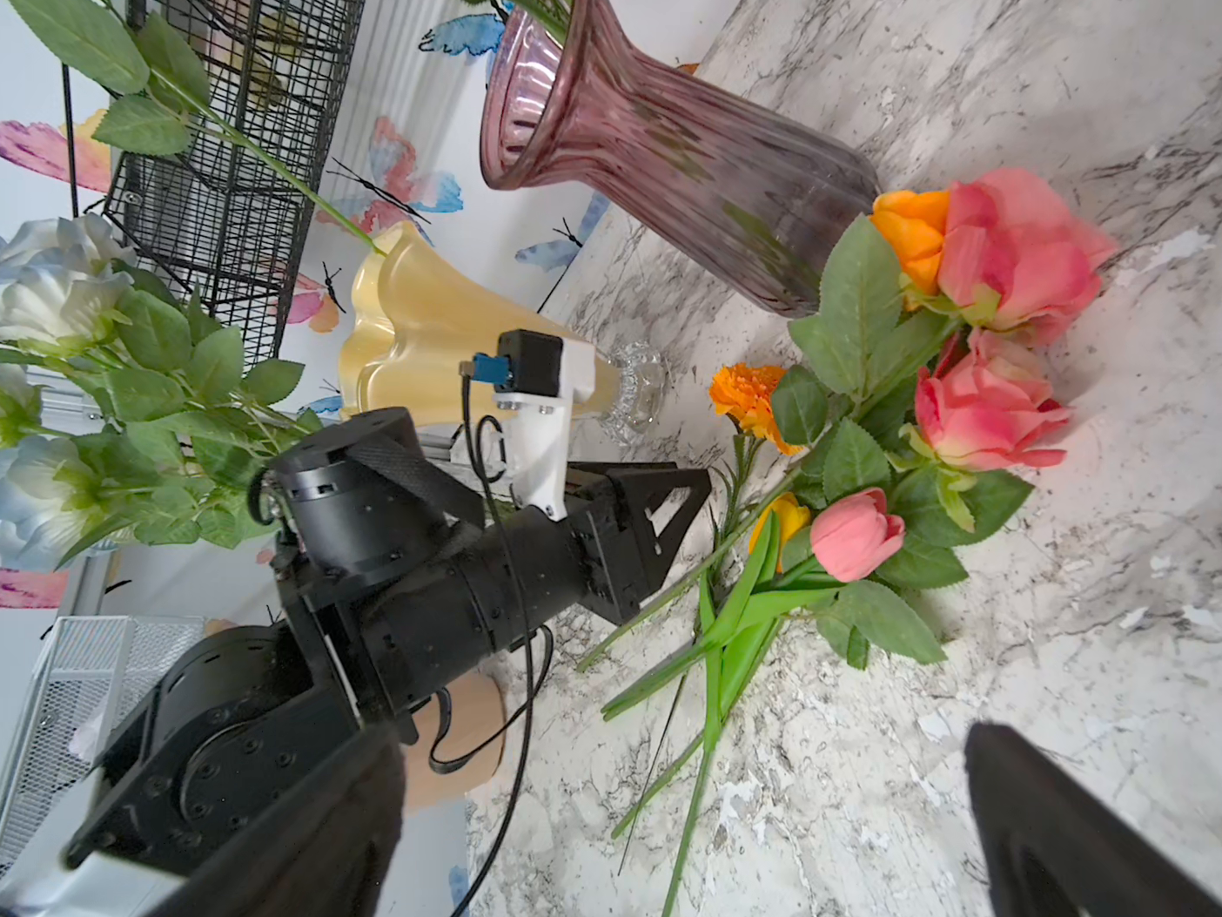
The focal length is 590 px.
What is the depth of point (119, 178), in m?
0.493
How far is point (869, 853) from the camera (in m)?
0.304
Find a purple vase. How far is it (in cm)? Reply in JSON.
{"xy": [727, 177], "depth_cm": 29.8}
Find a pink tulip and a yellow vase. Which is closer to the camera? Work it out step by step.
Pink tulip: at (854, 532), depth ~ 28.0 cm
Yellow vase: at (425, 318), depth ~ 36.5 cm
Depths: 28.0 < 36.5
Closer: pink tulip
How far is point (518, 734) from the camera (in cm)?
61.4
